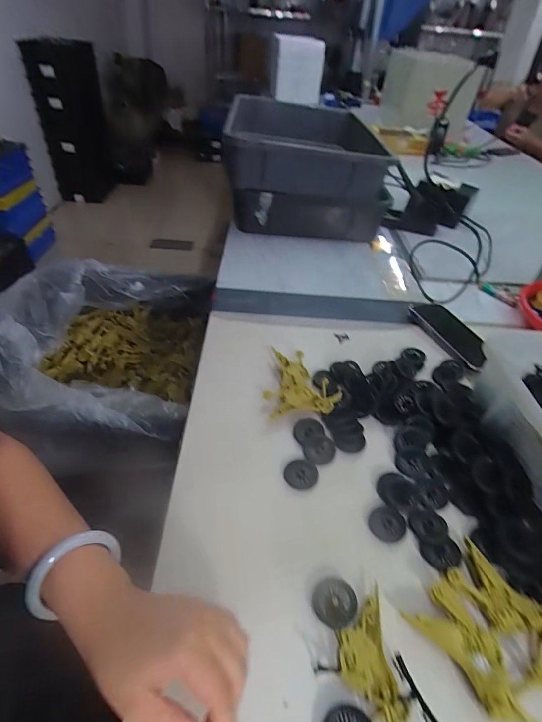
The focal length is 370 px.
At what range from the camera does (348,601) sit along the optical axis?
319 mm

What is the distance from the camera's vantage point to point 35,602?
0.269m

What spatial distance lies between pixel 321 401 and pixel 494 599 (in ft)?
0.830

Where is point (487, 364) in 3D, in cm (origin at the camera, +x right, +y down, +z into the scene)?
(28.2, 0.4, 47.7)

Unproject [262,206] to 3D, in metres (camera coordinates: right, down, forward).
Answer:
(-0.017, -0.327, 0.778)

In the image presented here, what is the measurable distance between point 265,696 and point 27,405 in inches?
19.48

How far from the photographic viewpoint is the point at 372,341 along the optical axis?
0.584m

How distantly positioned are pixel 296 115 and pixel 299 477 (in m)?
0.957

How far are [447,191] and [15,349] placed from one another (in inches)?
38.83

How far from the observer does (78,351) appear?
0.787 meters

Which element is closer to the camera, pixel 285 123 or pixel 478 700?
pixel 478 700

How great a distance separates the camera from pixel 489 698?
0.273 m

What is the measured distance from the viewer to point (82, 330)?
83.3cm

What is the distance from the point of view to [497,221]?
1063 millimetres

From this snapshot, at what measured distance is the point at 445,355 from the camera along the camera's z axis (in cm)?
56.6

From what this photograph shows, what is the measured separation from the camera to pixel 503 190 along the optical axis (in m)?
1.229

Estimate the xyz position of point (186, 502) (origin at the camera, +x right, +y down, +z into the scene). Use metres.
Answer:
(-0.087, 0.147, 0.379)

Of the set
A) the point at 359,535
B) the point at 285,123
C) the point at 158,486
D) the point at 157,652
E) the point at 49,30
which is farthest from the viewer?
the point at 49,30

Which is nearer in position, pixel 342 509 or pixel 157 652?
pixel 157 652

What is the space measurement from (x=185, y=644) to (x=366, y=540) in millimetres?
204

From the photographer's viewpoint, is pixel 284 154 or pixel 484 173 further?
pixel 484 173

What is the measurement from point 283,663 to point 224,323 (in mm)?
443

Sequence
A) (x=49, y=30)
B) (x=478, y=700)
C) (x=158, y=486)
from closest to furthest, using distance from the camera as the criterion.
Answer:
1. (x=478, y=700)
2. (x=158, y=486)
3. (x=49, y=30)
